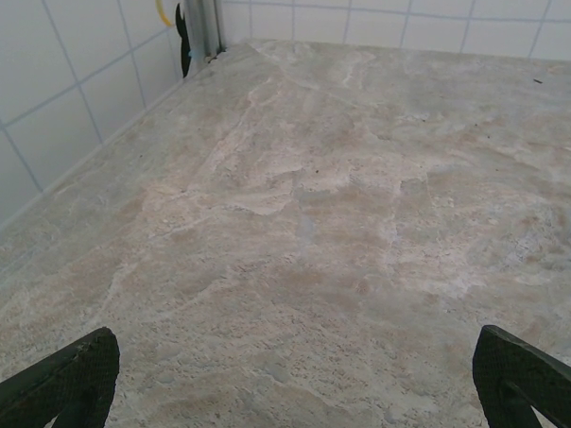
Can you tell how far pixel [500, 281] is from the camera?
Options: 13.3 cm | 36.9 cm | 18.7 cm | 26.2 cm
18.7 cm
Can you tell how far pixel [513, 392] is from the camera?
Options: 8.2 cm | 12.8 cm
8.2 cm
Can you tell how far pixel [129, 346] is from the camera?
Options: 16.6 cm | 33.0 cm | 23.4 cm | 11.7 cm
16.6 cm
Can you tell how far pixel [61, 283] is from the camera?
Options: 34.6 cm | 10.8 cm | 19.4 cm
19.4 cm
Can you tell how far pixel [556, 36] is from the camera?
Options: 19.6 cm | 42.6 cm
42.6 cm
